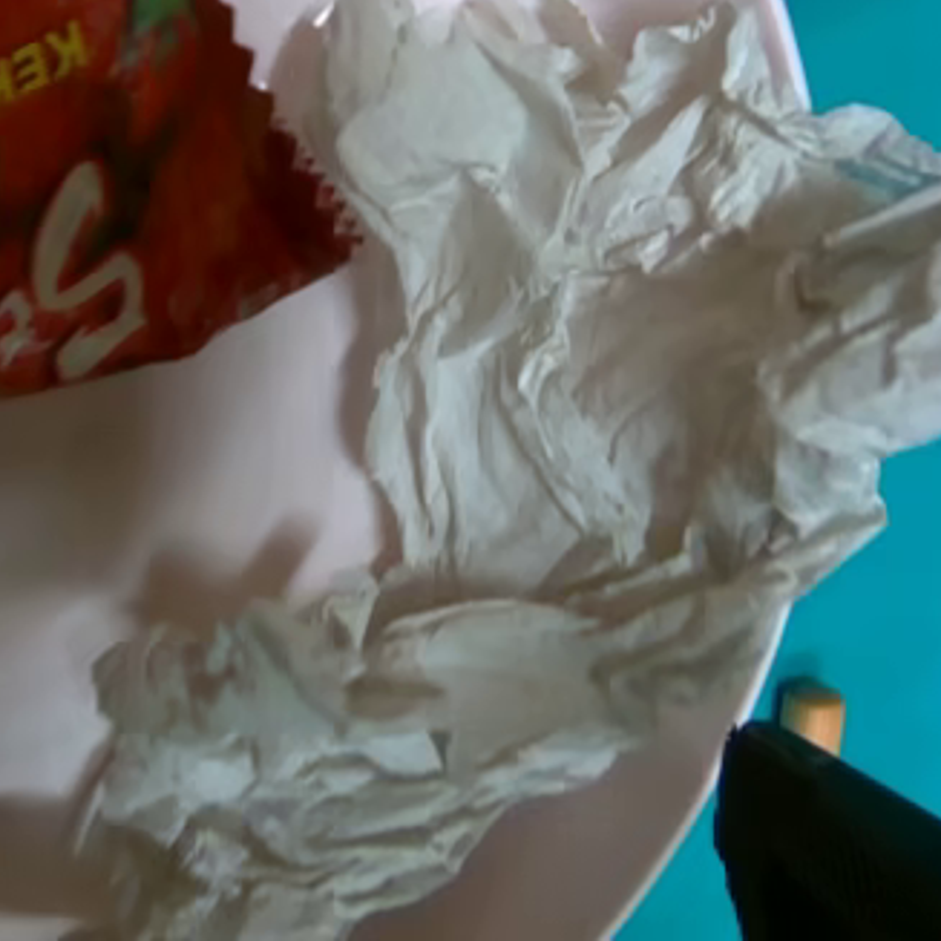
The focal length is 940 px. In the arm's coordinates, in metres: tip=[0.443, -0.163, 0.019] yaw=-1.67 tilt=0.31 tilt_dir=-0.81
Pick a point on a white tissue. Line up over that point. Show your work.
White tissue: pixel (726, 292)
Going straight down, the gripper lands at: (313, 716)
Error right in the picture ≈ 0.036 m
Error up in the picture ≈ 0.047 m
Picture right, in the arm's axes = (cos(yaw), sin(yaw)) = (cos(-1.67), sin(-1.67)) = (-0.099, -0.995)
Picture up, in the arm's axes = (-sin(yaw), cos(yaw)) = (0.995, -0.099)
Move = error right × picture right + error up × picture up = 0.036 × (-0.099, -0.995) + 0.047 × (0.995, -0.099) = (0.043, -0.040) m
New position = tip + move = (0.443, -0.163) + (0.043, -0.040) = (0.486, -0.203) m
Distance to move = √(0.043² + (-0.040)²) = 0.059 m
Lined up to begin with (within 0.02 m)? 0.059 ≥ 0.02, so no
